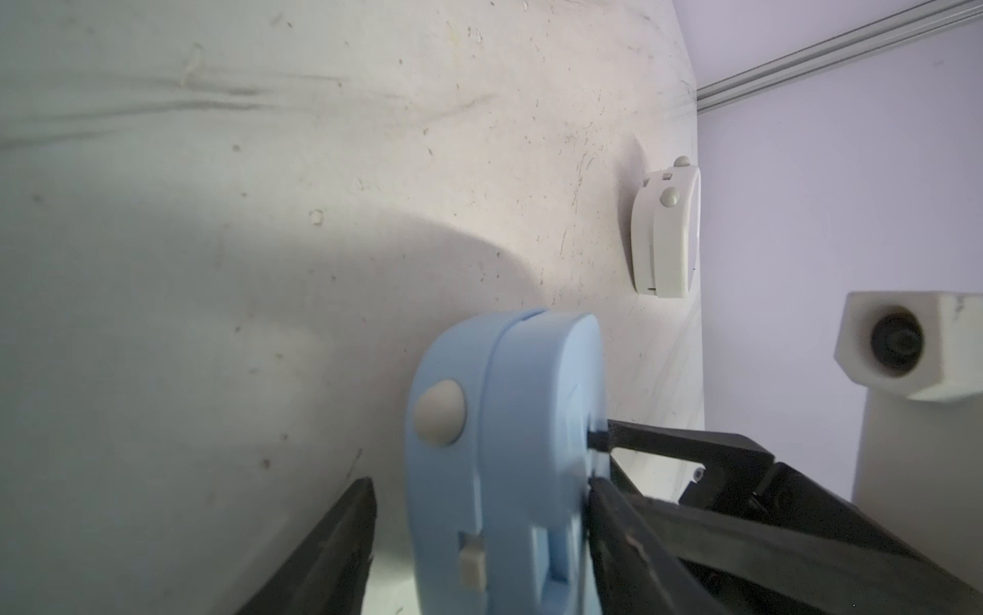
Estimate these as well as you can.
Q1. Give the distance from the end effector fingertips to the white clock.
Options: 0.44 m | 0.84 m | 1.61 m | 0.23 m
A1. 0.23 m

Q2. Calculate the gripper-frame translation, excluding approach, that aligns the gripper with the alarm.
Options: right 0.00 m; up 0.03 m | right 0.00 m; down 0.03 m
A2. right 0.00 m; up 0.03 m

